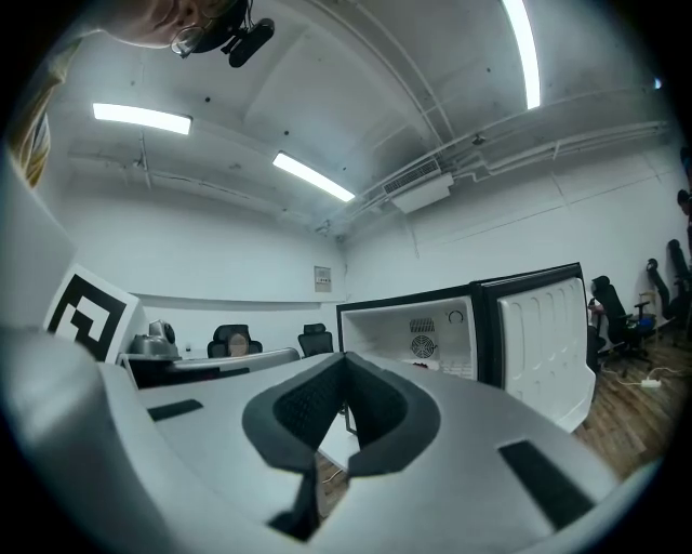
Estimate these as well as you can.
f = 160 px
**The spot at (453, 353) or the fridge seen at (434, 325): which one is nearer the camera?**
The spot at (453, 353).

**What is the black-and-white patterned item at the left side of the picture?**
It is a square printed marker, similar to a fiducial tag.

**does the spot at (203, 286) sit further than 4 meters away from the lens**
No.

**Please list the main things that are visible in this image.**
The image shows gripper jaws, a small open fridge, office chairs, a printed square marker, ceiling lights, an air vent and part of a person's head.

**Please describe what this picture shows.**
The picture is a fisheye view from a gripper in a white-walled room, with dark gripper jaws in the foreground, a small fridge standing open beyond them, office chairs in the background, and part of a person wearing glasses and headgear at the top.

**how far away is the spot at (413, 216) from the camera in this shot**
2.73 meters.

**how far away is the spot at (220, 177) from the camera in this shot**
1.78 meters.

